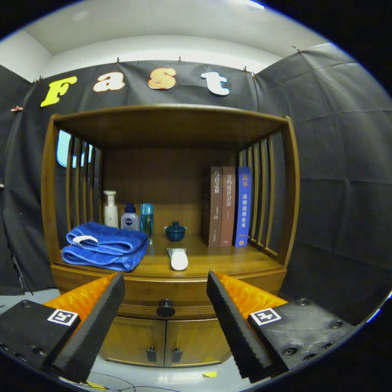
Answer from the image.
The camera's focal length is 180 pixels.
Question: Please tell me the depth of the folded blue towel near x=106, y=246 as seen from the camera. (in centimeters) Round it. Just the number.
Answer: 33

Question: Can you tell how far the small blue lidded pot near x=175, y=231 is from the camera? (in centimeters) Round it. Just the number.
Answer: 54

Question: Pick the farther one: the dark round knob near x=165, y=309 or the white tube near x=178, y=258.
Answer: white tube

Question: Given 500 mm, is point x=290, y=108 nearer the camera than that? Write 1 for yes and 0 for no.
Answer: 0

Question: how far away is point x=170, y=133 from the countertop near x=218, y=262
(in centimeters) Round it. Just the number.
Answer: 41

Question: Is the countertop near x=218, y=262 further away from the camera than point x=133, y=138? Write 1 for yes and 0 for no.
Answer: 0

